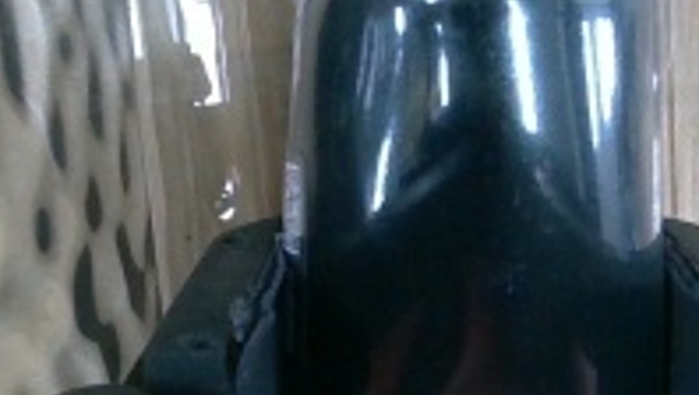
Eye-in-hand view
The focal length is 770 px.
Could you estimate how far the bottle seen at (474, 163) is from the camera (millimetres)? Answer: 80 mm
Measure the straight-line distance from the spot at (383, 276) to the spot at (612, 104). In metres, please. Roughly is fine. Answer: 0.03 m
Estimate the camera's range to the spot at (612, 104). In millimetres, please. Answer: 81 mm
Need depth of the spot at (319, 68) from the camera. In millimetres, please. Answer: 86 mm
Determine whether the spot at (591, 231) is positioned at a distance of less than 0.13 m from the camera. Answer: yes
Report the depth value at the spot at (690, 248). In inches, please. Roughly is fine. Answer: 4 in
